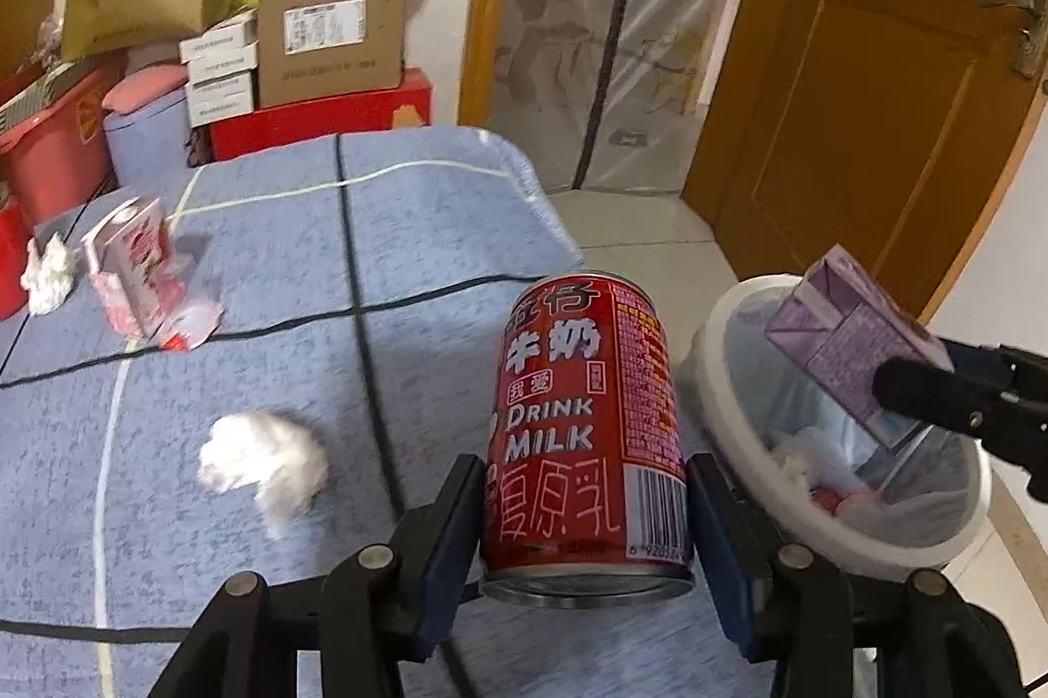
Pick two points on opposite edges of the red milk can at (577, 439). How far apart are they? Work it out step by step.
Physical span ≈ 4.6 cm
Edges: (487, 448), (677, 431)
Span in pixels = sqrt((677 - 487)^2 + (448 - 431)^2) = 191 px
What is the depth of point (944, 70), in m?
0.54
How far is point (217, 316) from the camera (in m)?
0.22
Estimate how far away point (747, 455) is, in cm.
22.0
